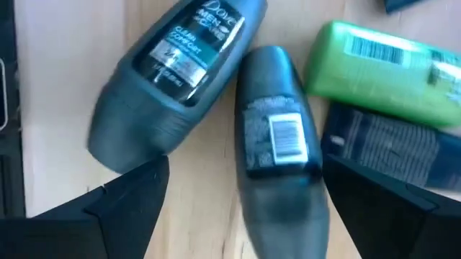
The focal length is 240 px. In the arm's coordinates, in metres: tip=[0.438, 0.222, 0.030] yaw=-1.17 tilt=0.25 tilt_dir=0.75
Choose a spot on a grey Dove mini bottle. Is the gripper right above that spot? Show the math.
Grey Dove mini bottle: at (277, 137)
Where the gripper would land: (252, 168)
Gap right in the image ≈ 0.010 m
Gap up in the image ≈ 0.016 m
Image right, in the arm's axes = (cos(yaw), sin(yaw)) = (cos(-1.17), sin(-1.17)) = (0.390, -0.921)
Image up, in the arm's axes = (-sin(yaw), cos(yaw)) = (0.921, 0.390)
Move = gap right × image right + gap up × image up = 0.010 × (0.390, -0.921) + 0.016 × (0.921, 0.390) = (0.019, -0.003) m
Goal = tip + move = (0.438, 0.222) + (0.019, -0.003) = (0.457, 0.219) m
Distance to move = √(0.019² + (-0.003)²) = 0.019 m
Lined up (within 0.02 m)? 0.019 < 0.02, so yes
